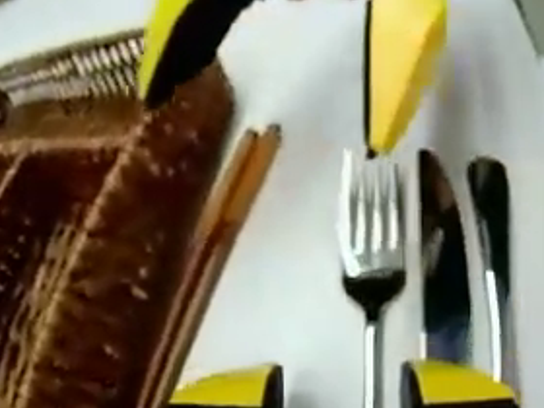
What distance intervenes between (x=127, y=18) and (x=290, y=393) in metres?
0.39

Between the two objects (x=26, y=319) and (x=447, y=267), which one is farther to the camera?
(x=26, y=319)

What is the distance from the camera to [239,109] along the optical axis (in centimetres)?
23.7

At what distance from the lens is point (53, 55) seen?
0.26m

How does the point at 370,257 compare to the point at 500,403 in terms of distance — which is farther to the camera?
the point at 370,257

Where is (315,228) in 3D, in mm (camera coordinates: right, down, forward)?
(19, 10, 175)

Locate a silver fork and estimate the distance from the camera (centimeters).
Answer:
(372, 234), 16.6 centimeters

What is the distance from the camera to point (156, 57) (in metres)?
0.14

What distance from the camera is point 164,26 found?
0.465ft

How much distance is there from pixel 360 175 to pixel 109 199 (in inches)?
4.33

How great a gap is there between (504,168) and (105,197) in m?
0.17

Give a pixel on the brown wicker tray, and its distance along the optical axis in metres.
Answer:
[32, 298], 0.180 metres

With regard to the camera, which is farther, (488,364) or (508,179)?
(508,179)

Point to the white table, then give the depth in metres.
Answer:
[294, 298], 0.157 metres

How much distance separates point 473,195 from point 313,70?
0.13 meters

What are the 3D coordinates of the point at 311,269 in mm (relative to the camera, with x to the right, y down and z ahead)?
(16, 26, 163)

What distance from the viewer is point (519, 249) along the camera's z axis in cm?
14.4

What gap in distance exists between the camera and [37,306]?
0.18m

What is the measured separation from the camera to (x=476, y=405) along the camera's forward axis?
76mm

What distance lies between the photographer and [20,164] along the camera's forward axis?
0.18 m
